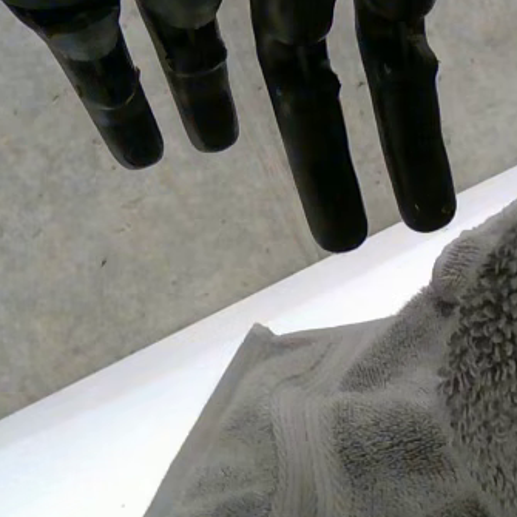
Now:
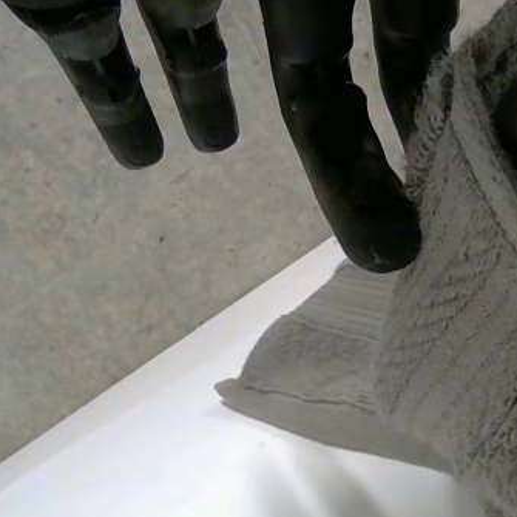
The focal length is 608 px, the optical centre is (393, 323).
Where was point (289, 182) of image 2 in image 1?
[243, 222]
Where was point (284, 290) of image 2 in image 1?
[220, 331]
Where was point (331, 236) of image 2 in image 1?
[279, 281]
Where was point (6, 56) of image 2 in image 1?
out of view
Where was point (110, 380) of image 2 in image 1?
[26, 399]
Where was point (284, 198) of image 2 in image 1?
[237, 237]
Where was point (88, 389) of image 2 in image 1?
[1, 406]
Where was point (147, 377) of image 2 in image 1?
[62, 402]
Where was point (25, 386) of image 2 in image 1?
out of view
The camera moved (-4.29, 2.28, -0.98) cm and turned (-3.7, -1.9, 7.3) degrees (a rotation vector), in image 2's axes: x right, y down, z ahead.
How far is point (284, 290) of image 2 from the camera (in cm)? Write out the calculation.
Match in image 1: (220, 331)
Lens distortion: small
With the camera's turn undone = (220, 331) rotated by (3.7, 1.9, -7.3) degrees = (241, 312)
Disparity in x = 241 - 284 = -43 px
Pixels from centre = 241 - 393 = -152 px
Depth = (focal length * move right - pixels from centre * move ahead) / disparity = (608 * (-4.29) - (-152) * (-0.98)) / (-43) = (-2608.32 - 148.96) / (-43) = -2757.28 / (-43) = 64.1 cm
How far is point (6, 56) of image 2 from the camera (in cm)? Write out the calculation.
Match in image 1: out of view, so can't triangulate
Depth ~ 56.2 cm
